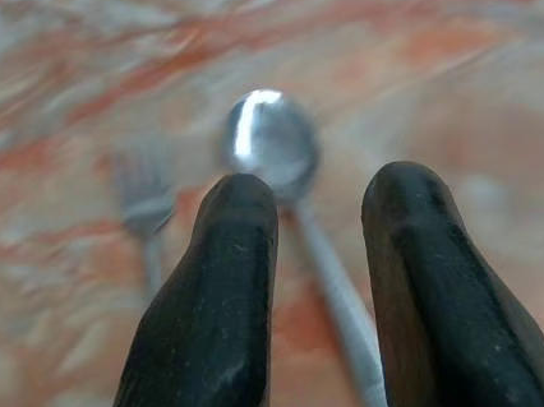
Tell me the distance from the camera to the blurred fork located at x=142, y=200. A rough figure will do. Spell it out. Twenty-four centimetres.
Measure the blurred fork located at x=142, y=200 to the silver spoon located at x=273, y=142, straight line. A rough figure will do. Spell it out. Seven centimetres.
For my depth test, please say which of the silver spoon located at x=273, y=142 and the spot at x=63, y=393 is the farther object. The silver spoon located at x=273, y=142.
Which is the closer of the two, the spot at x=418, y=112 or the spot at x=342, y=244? The spot at x=342, y=244.
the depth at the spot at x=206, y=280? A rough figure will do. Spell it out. Seven centimetres.
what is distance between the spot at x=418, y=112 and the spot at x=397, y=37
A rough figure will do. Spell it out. Seven centimetres.
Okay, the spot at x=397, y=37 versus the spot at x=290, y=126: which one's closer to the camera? The spot at x=290, y=126.
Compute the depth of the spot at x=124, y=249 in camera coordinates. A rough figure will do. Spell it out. Twenty-two centimetres.
